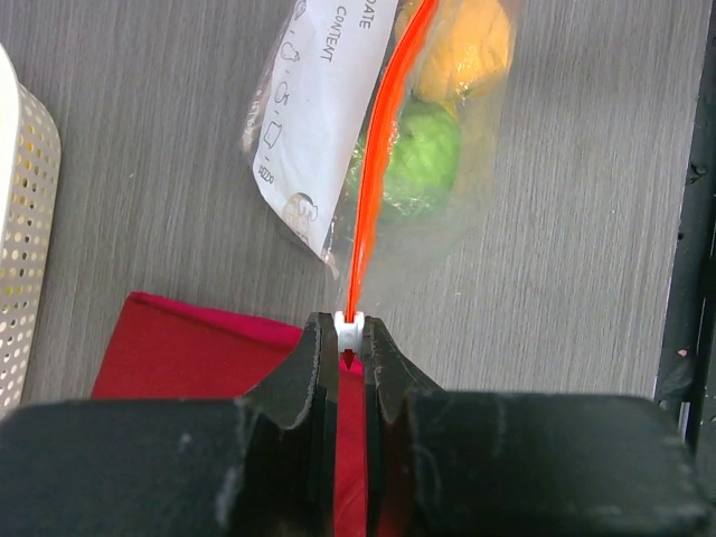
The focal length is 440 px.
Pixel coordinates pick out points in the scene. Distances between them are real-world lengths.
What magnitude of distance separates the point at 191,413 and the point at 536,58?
397mm

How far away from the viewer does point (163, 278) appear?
1.088 ft

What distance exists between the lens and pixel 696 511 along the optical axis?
2.9cm

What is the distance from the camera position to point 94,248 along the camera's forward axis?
32.9 centimetres

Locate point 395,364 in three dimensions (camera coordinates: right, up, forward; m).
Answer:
(0.008, -0.021, 0.099)

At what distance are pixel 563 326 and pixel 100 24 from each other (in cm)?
42.9

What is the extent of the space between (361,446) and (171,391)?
0.442 ft

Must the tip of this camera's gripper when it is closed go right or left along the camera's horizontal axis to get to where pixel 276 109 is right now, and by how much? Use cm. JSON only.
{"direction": "left", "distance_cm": 2.9}

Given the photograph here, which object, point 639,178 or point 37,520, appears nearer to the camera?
point 37,520

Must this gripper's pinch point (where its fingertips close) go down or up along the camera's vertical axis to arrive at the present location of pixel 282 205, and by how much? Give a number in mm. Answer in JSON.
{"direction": "up", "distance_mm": 43}

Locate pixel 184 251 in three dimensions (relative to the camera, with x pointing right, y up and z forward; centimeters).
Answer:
(-13.3, 1.5, 33.3)

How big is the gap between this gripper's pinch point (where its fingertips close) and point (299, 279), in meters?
0.193

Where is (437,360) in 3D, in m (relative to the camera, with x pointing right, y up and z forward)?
(0.062, -0.070, 0.344)

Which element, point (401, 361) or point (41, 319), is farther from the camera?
point (41, 319)

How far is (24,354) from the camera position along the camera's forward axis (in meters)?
0.307

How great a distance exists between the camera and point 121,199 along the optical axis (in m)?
0.330

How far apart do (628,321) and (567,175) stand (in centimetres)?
12.9

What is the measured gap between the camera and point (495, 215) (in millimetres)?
347

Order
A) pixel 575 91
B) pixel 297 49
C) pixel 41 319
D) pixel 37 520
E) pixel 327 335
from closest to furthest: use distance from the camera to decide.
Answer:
pixel 37 520 → pixel 327 335 → pixel 297 49 → pixel 41 319 → pixel 575 91

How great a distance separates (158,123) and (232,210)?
0.087 meters

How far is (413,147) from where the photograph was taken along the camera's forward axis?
22.7 cm

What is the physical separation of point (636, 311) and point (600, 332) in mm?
35

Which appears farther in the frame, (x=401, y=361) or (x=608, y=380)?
(x=608, y=380)

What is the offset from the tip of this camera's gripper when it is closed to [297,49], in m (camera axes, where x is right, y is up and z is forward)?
(-0.021, 0.103, 0.019)

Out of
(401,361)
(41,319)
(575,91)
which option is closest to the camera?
(401,361)

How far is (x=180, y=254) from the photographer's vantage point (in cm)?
33.3

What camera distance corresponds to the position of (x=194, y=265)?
1.093ft
